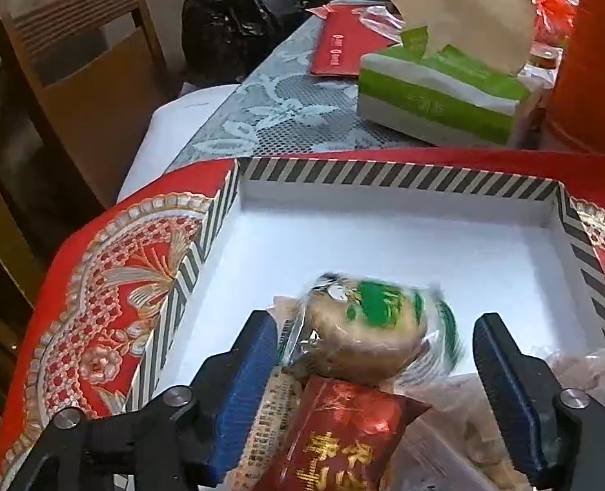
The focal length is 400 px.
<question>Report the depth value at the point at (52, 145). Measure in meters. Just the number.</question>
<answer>0.518</answer>
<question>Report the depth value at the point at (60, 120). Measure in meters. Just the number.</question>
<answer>0.514</answer>
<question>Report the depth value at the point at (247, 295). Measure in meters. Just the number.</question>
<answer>0.223</answer>
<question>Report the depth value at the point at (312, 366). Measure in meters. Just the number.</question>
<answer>0.133</answer>
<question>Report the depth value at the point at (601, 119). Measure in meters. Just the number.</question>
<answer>0.254</answer>
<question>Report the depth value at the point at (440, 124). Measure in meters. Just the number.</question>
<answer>0.313</answer>
